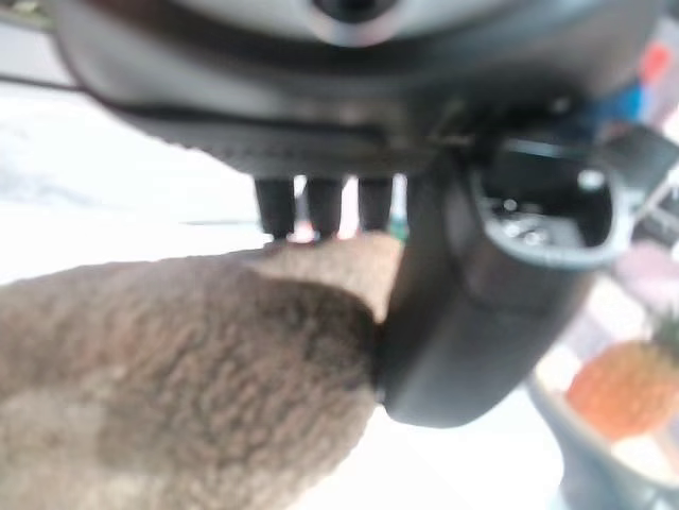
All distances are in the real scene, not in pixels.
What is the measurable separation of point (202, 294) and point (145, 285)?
1.5cm

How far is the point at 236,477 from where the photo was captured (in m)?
0.079

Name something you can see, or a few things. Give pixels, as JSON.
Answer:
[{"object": "cloth", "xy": [180, 372]}]

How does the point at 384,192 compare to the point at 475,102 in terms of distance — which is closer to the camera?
the point at 475,102

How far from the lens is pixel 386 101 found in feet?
0.180

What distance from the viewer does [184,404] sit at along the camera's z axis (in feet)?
0.255

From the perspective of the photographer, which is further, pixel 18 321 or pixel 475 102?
pixel 18 321

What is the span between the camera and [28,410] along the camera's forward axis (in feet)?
0.241

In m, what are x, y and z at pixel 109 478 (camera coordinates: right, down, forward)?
(-0.059, 0.050, 0.076)

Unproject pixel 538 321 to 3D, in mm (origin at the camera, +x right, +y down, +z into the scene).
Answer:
(27, 8, 47)

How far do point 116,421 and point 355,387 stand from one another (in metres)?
0.058

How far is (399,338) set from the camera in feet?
0.214

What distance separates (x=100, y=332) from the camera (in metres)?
0.079

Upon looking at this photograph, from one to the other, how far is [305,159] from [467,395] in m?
0.058

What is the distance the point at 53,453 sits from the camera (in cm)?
7.4

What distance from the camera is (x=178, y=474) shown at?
7.7cm

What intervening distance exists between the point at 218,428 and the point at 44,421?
4.0 centimetres

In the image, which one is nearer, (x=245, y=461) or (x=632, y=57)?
(x=632, y=57)
